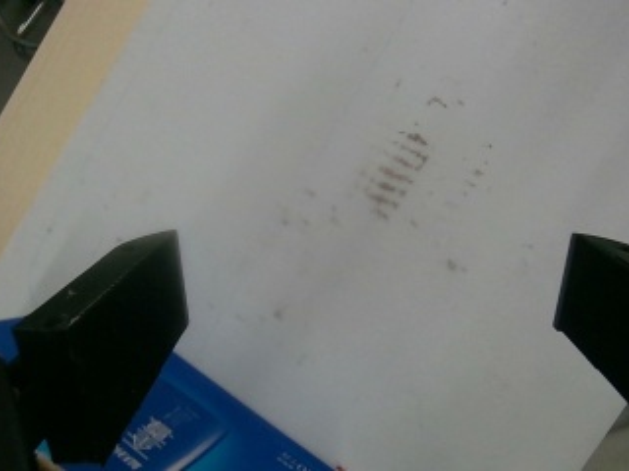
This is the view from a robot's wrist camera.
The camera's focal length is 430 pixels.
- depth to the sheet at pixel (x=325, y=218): 35 centimeters
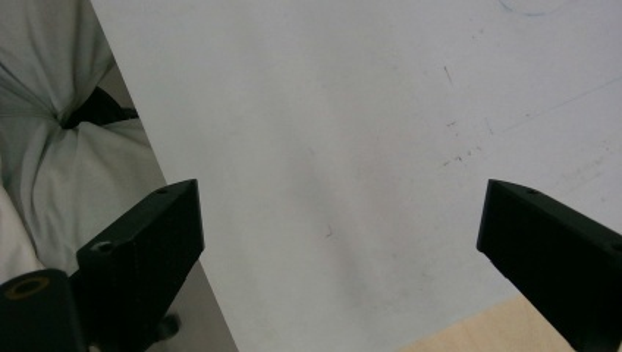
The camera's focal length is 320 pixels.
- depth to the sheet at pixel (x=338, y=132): 25 centimeters
